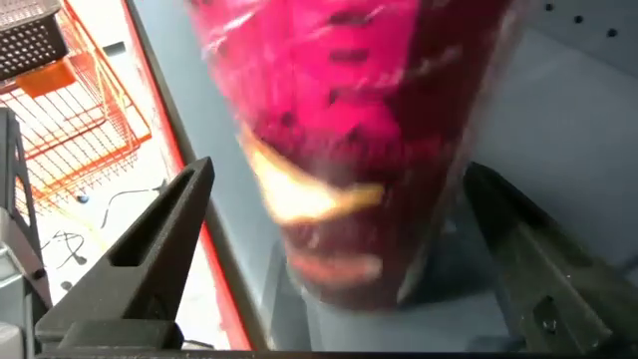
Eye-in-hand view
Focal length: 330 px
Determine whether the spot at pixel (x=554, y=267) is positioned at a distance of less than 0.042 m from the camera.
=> No
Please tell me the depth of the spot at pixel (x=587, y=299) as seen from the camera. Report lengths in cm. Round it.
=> Around 7 cm
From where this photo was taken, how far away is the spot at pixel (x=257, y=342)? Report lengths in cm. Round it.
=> Around 15 cm
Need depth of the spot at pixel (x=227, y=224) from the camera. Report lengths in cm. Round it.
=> Around 19 cm
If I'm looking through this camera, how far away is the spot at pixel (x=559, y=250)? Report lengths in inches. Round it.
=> Around 3 in
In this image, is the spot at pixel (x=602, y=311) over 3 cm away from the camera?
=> Yes
